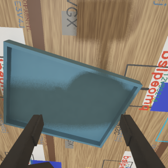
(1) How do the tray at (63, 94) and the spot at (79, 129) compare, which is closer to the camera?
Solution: tray at (63, 94)
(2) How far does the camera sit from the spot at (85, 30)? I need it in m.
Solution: 0.147
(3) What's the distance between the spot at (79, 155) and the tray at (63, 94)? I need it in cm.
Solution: 16.5
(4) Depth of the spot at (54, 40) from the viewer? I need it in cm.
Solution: 15.3
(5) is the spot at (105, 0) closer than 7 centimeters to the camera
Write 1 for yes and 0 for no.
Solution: 0
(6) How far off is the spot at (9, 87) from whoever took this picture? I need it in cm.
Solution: 18.4
